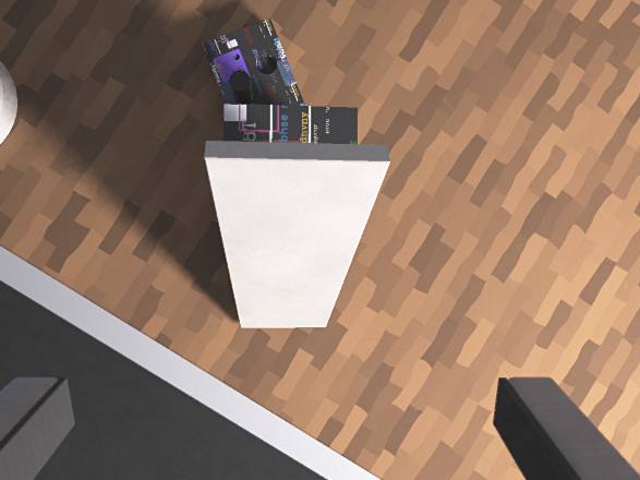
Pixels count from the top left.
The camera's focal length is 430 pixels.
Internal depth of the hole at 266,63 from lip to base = 5 millimetres
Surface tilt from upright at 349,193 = 30 degrees
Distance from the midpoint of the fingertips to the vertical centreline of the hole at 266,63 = 161 millimetres
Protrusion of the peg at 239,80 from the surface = 37 millimetres
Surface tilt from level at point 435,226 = 0 degrees
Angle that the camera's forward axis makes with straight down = 7 degrees
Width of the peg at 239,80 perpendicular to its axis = 14 millimetres
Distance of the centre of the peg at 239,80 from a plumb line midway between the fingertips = 138 millimetres
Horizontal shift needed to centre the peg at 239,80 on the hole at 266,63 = 30 millimetres
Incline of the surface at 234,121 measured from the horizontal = 0 degrees
